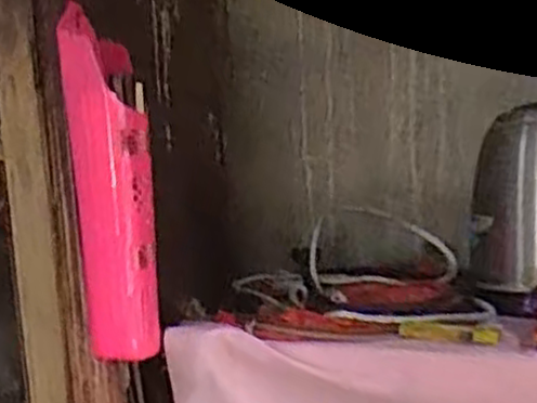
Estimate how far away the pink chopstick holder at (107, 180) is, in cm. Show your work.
Edges: (79, 5), (118, 360)
Physical span ≈ 31.4 cm
Span in the image = √((118 − 79)² + (360 − 5)²) = 357 px
Focal length ≈ 830 px
Depth = focal length × physical span / span in the image = 830 × 31.4 / 357 = 73.0 cm
